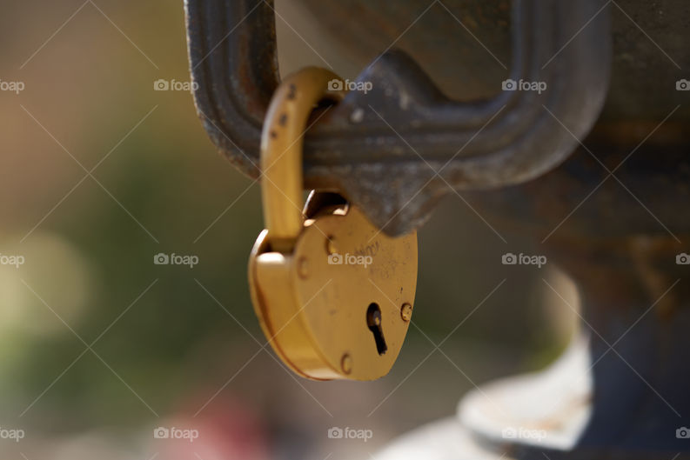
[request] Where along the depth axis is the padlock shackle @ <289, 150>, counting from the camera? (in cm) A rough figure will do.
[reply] 31
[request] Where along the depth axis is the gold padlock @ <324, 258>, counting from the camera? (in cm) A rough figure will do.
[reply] 32
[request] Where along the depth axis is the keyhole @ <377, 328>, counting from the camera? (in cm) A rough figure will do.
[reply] 35
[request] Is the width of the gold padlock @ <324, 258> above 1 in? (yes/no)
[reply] yes
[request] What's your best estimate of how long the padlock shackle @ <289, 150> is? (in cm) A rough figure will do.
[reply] 4
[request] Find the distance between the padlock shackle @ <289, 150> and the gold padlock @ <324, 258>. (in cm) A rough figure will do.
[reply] 3
